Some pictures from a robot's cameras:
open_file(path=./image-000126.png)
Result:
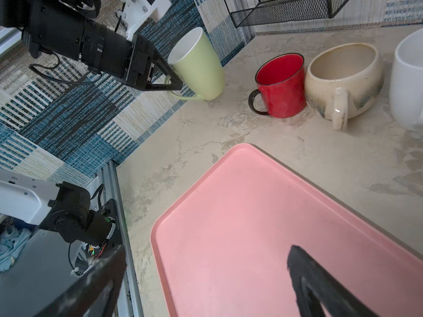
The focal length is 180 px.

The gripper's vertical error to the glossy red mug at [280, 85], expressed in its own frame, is 0.05 metres up.
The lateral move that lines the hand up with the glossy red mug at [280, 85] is 0.13 metres right.
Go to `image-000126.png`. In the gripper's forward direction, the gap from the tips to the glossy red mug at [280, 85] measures 0.27 metres.
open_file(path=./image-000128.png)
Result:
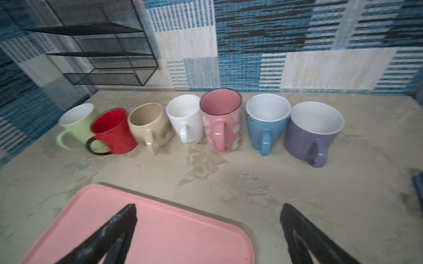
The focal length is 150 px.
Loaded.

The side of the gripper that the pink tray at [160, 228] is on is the left.
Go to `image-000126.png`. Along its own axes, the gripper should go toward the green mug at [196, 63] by 0.02 metres left and 0.08 metres up.
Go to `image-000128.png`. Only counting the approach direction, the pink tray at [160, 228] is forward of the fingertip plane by 0.10 metres.
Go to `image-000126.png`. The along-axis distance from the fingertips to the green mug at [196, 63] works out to 0.28 metres.
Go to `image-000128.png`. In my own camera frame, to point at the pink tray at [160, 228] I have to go down.
